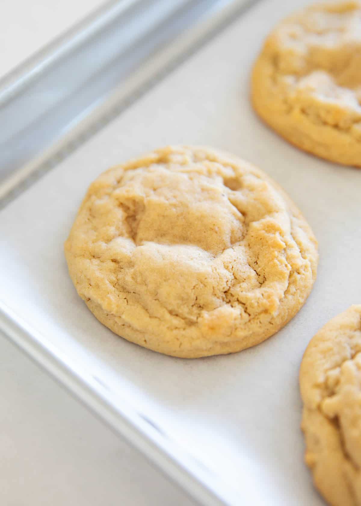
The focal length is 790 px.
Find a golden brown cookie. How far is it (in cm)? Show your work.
Location: (190, 252)
Edges: (69, 235), (314, 272)
Span in pixels = √((314 − 69)² + (272 − 235)²) = 248 px
True span ≈ 8.3 cm
Distance = focal length × true span ÷ span in pixels = 790 × 8.3 ÷ 248 = 26.4 cm
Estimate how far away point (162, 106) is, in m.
0.319
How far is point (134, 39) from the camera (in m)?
0.316
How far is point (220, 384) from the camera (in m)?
0.253
